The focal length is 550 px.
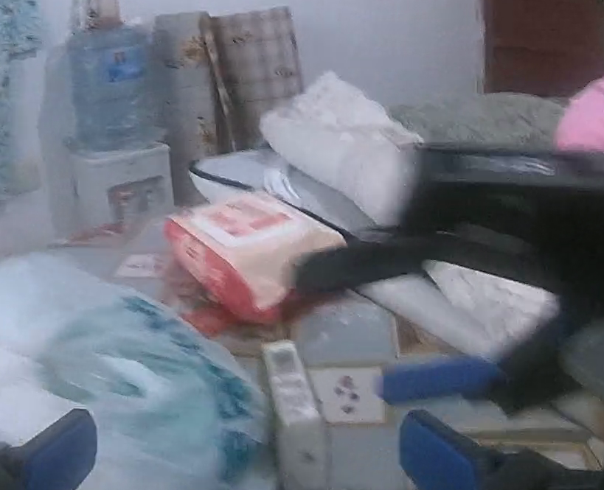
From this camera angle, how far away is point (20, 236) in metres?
1.733

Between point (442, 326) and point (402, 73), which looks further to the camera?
point (402, 73)

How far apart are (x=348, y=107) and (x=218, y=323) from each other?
32.2 centimetres

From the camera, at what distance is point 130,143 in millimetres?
1686

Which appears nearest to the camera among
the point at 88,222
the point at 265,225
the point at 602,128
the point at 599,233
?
the point at 599,233

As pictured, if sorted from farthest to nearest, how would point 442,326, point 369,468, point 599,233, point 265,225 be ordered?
point 265,225, point 442,326, point 369,468, point 599,233

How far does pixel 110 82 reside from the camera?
5.191 ft

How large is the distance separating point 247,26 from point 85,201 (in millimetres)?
818

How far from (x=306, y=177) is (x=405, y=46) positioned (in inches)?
78.39

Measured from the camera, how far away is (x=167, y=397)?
0.233 meters

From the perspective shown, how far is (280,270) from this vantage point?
447 millimetres

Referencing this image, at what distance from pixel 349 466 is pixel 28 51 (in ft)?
5.799

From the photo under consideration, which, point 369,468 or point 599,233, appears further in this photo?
point 369,468

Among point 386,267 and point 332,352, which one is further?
point 332,352

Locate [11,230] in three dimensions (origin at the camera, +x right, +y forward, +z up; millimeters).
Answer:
(-992, 1710, 66)

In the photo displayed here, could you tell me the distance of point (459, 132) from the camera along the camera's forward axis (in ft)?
2.385

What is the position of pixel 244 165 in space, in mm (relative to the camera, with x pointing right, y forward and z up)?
(-77, 744, 109)

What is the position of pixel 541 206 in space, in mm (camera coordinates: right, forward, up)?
(68, 146, 12)

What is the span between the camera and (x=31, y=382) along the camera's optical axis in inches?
8.42

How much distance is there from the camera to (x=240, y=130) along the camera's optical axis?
6.475 ft

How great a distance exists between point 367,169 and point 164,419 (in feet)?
1.169

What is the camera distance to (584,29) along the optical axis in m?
2.269

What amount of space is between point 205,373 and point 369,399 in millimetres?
139
